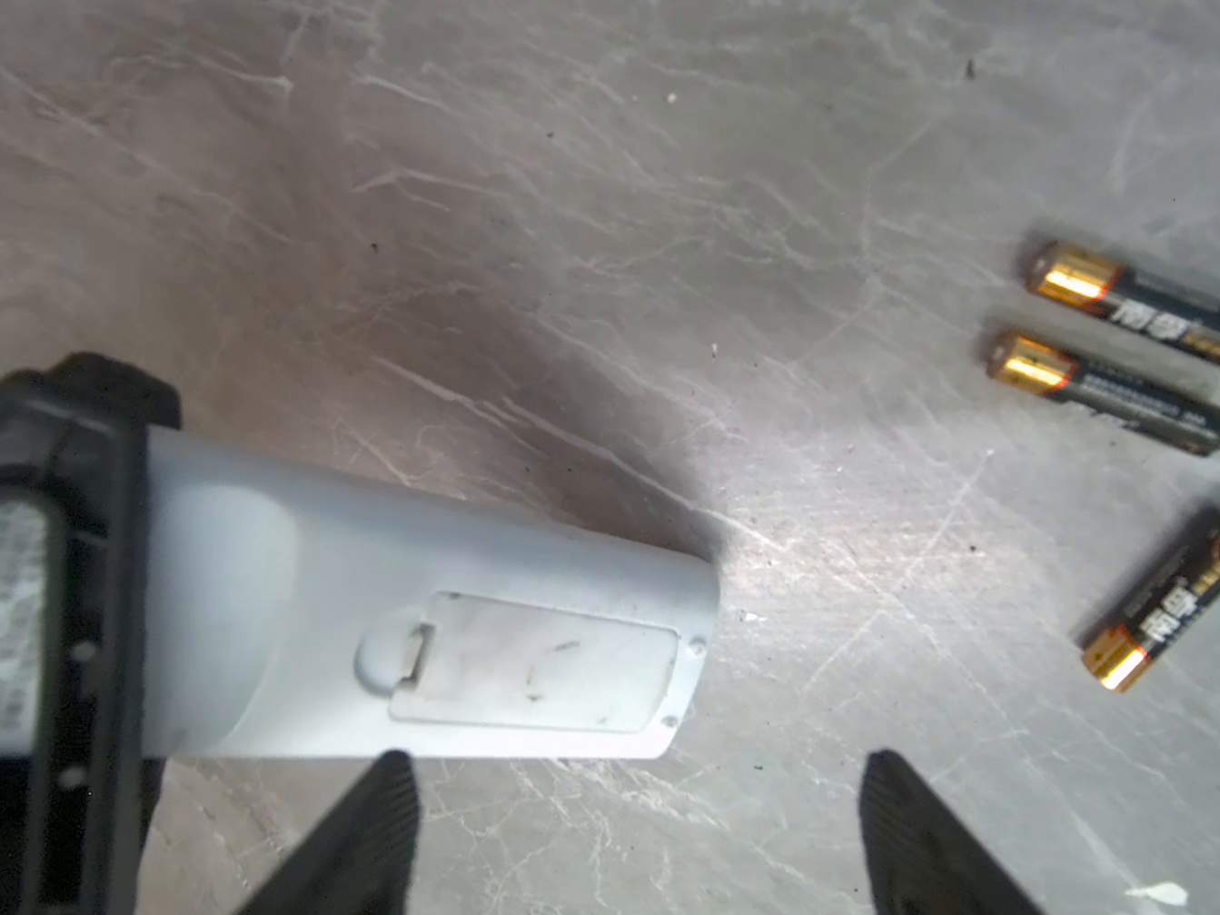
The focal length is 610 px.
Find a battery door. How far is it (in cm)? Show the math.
Position in the image: (542, 661)
Opposite edges: (355, 652), (671, 671)
Span in pixels = sqrt((671 - 355)^2 + (671 - 652)^2) = 317 px
True span ≈ 6.9 cm
Depth = focal length * true span / span in pixels = 610 * 6.9 / 317 = 13.3 cm
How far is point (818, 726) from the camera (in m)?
0.173
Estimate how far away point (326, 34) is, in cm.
14.8
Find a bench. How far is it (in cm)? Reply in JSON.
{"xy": [551, 142], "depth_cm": 14.3}
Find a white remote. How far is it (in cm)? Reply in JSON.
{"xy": [383, 604], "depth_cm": 11.0}
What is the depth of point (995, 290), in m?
0.129
